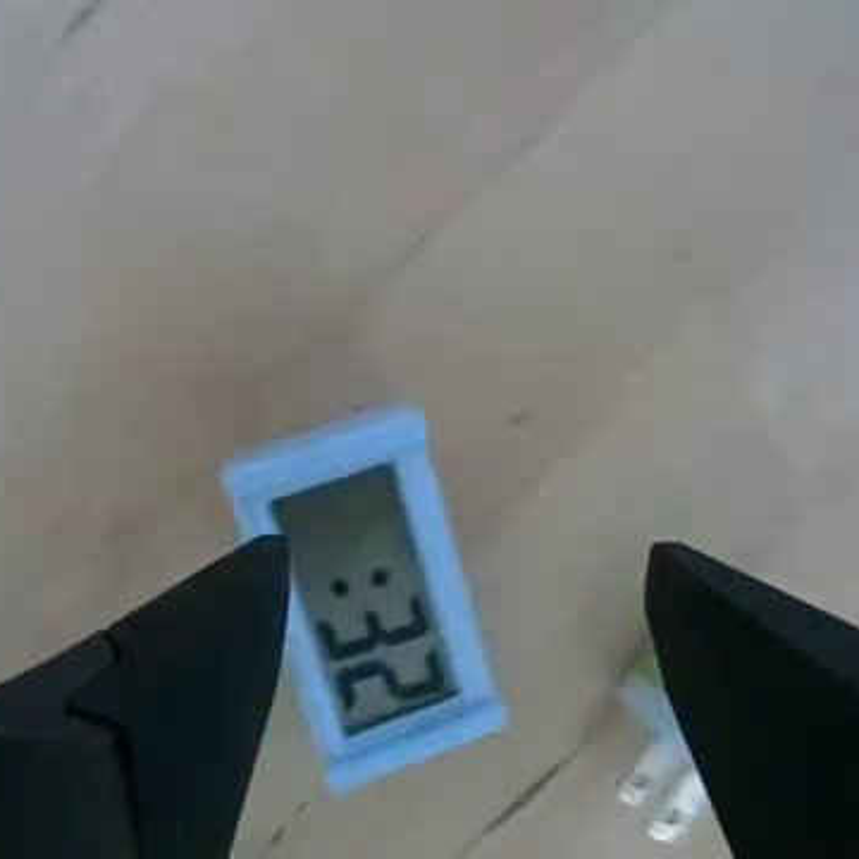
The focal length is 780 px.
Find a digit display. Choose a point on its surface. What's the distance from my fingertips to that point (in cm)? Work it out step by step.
Where the fingertips would meet: at (465, 573), depth ~ 11.0 cm
Digit display: at (356, 571), depth ~ 13.9 cm
Ahead = object depth - fingertip depth = 13.9 - 11.0 = 2.9 cm
Right of the fingertips ~ -1.7 cm
Down from the fingertips ~ 0.5 cm
Distance = sqrt(ahead**2 + right**2 + down**2) = sqrt(2.9**2 + (-1.7)**2 + 0.5**2) = 3.4 cm
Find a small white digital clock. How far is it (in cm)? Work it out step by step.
Location: (335, 487)
Opposite edges: (317, 430), (429, 755)
Apparent span = sqrt((429 - 317)**2 + (755 - 430)**2) = 344 px
True span ~ 6.4 cm
Depth = focal length * true span / apparent span = 780 * 6.4 / 344 = 14.5 cm
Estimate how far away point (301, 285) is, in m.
0.138
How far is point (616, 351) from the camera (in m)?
0.155
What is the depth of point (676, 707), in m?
0.096
